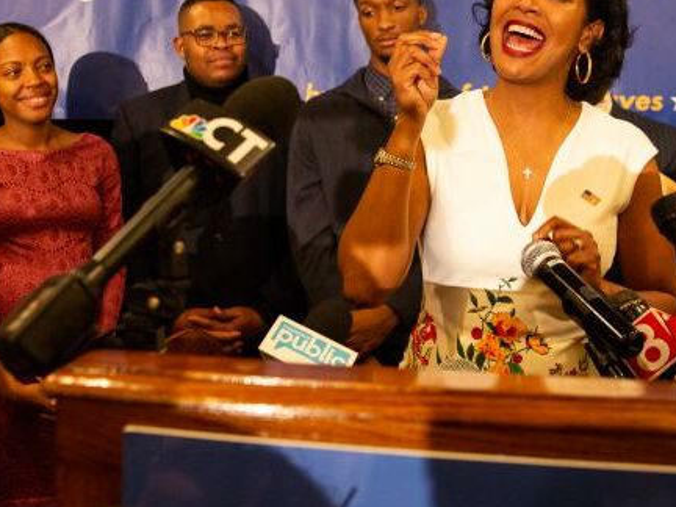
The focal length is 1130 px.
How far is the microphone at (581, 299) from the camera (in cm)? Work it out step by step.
Edge pixels: (532, 241), (635, 376)
Real span parallel to the image plane ≈ 23.8 cm
Span in the image = sqrt((635 - 532)^2 + (376 - 241)^2) = 170 px
Depth = focal length * real span / span in the image = 1130 * 23.8 / 170 = 158.2 cm
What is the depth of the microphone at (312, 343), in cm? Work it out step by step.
Edge pixels: (270, 326), (351, 367)
Real span parallel to the image plane ≈ 12.4 cm
Span in the image = sqrt((351 - 270)^2 + (367 - 326)^2) = 91 px
Depth = focal length * real span / span in the image = 1130 * 12.4 / 91 = 154.0 cm
